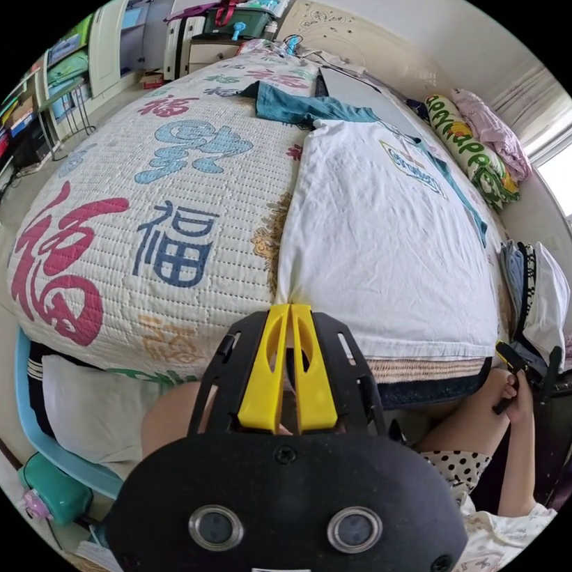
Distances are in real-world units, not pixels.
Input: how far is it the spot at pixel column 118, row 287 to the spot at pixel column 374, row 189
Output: Close to 49.7 cm.
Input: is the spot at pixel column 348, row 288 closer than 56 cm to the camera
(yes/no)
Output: Yes.
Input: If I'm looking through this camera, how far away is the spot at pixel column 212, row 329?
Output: About 23.0 cm from the camera.
